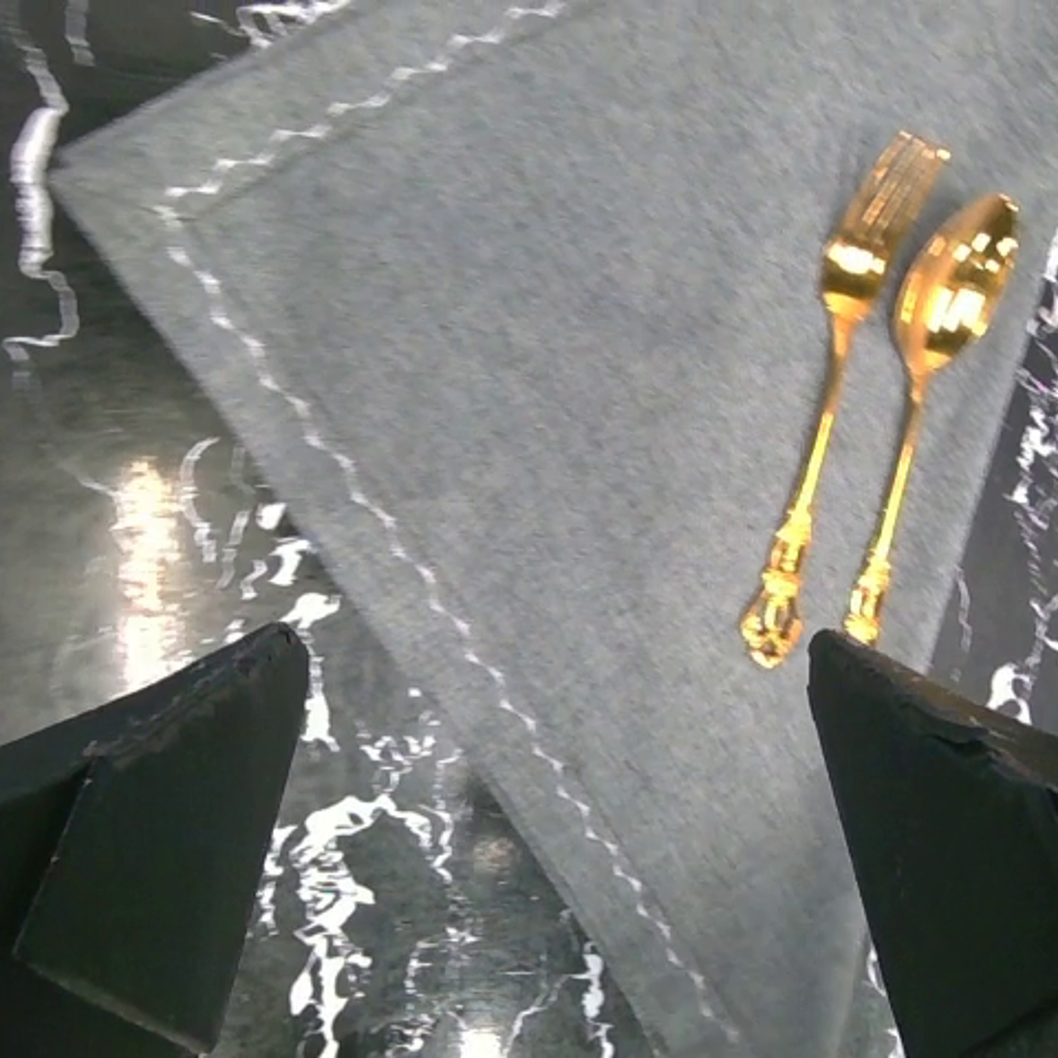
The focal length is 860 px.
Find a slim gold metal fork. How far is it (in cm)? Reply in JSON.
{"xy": [882, 210], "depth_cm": 32.5}
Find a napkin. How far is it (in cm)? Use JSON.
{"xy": [479, 258], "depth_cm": 28.7}
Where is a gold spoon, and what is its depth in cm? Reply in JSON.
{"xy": [959, 274], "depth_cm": 31.9}
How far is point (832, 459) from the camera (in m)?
0.34
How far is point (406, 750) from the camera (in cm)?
31.0
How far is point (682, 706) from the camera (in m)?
0.34
